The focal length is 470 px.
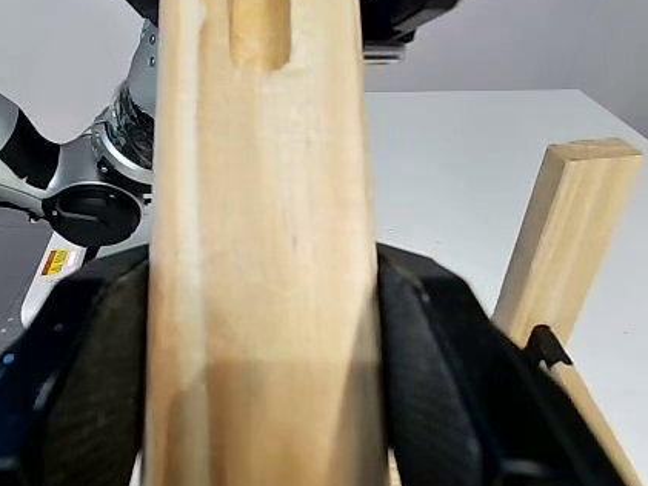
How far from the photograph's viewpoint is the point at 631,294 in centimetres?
49.4

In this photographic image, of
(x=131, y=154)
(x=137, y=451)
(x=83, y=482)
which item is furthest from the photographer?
(x=131, y=154)

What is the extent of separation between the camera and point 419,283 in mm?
74

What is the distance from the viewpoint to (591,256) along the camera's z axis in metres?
0.239

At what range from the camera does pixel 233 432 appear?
0.249 ft

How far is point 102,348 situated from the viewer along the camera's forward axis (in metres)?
0.065

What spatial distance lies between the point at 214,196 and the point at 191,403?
3.6 centimetres

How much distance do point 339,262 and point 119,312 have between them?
0.123 feet

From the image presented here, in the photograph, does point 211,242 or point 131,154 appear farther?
point 131,154

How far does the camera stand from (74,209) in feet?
1.147

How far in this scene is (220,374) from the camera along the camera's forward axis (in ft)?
0.254

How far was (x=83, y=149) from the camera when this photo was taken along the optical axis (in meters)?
0.348

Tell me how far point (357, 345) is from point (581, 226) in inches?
7.31

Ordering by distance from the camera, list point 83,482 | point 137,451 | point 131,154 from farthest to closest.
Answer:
point 131,154 → point 137,451 → point 83,482

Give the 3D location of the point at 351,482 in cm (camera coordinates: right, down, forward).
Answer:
(0.4, 3.8, 7.6)

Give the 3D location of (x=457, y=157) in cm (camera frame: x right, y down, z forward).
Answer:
(19.2, -12.4, 69.3)

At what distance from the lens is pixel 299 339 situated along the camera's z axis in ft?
0.264

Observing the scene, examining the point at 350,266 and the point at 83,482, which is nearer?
the point at 83,482

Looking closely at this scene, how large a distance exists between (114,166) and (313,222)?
298mm

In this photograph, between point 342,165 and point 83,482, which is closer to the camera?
point 83,482

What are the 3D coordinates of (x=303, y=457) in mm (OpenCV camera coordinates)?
(-3, 34, 76)
